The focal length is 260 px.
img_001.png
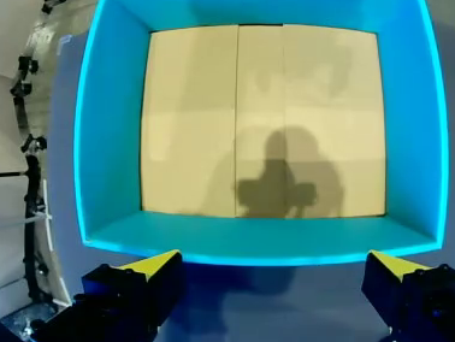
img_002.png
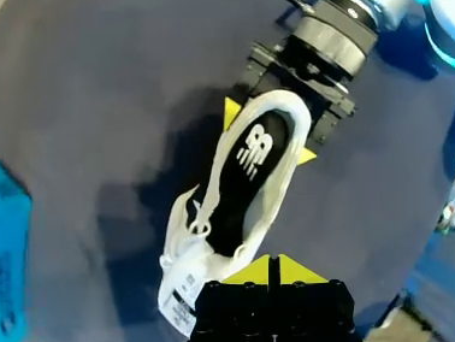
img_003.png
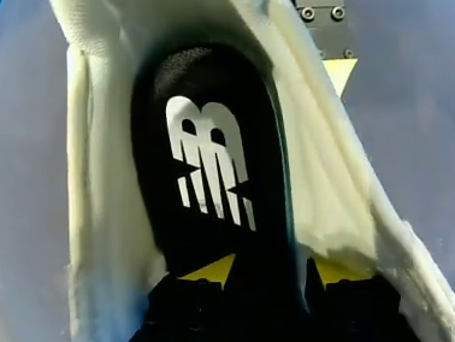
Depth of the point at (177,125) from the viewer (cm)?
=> 10.0 centimeters.
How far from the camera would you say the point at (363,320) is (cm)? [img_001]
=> 32.4 centimeters.
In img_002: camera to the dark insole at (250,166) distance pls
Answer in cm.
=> 28.8 centimeters.
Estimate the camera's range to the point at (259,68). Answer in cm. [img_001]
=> 33.1 centimeters.
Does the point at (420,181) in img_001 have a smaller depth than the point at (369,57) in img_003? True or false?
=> False.
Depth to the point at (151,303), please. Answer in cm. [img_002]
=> 34.5 centimeters.
